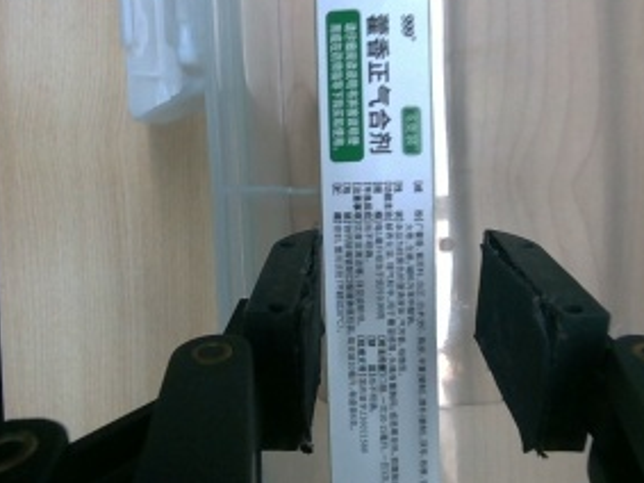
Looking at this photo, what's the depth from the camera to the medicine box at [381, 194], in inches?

Close to 4.7in.

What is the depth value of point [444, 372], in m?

Depth: 0.217m.

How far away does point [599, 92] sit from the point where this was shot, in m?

I'd estimate 0.209m.

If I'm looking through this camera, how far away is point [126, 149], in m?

Approximately 0.217m.

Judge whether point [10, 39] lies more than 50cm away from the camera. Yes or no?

No

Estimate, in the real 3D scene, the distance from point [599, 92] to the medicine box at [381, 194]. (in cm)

The distance is about 15.1cm.

